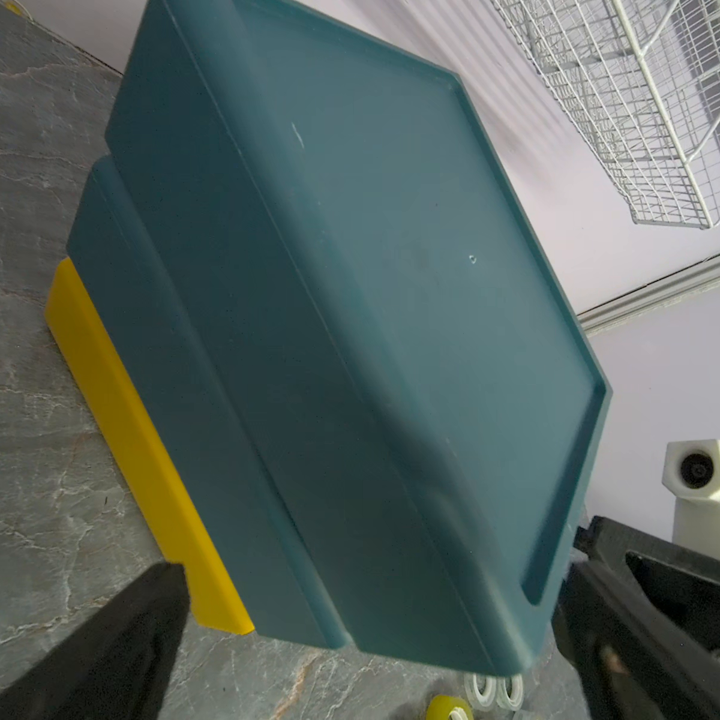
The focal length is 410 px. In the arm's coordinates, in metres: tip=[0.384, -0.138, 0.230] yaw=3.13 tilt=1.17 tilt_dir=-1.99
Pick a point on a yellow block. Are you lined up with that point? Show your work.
Yellow block: pixel (72, 318)
Going straight down, the gripper lands at: (113, 602)
Offset right in the image ≈ -0.069 m
Offset up in the image ≈ 0.120 m
Image right, in the arm's axes = (cos(yaw), sin(yaw)) = (cos(3.13), sin(3.13)) = (-1.000, 0.012)
Image up, in the arm's axes = (-sin(yaw), cos(yaw)) = (-0.012, -1.000)
Move = offset right × image right + offset up × image up = -0.069 × (-1.000, 0.012) + 0.120 × (-0.012, -1.000) = (0.068, -0.121) m
Goal = tip + move = (0.384, -0.138) + (0.068, -0.121) = (0.452, -0.259) m
Distance to move = √(0.068² + (-0.121)²) = 0.139 m
Lined up (within 0.02 m)? 0.139 ≥ 0.02, so no
